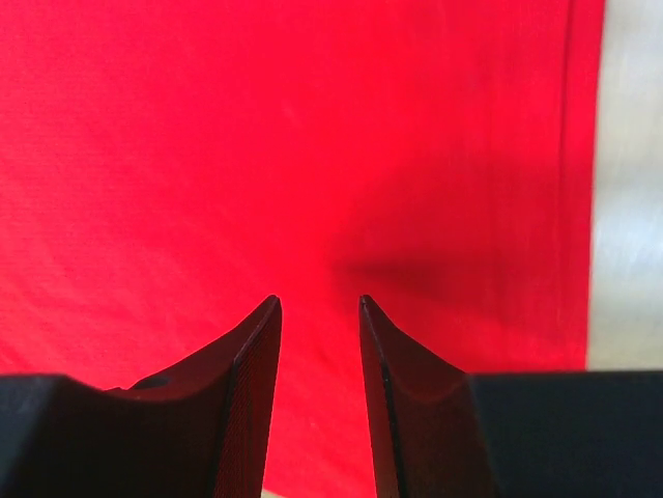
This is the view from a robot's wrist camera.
### Along the approach axis only, how far from the fingertips to the red cloth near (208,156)?
A. 93 mm
B. 134 mm
C. 64 mm
C

### Does the end effector need a leftward or rightward shift to align with the red cloth?
A. left
B. right
A

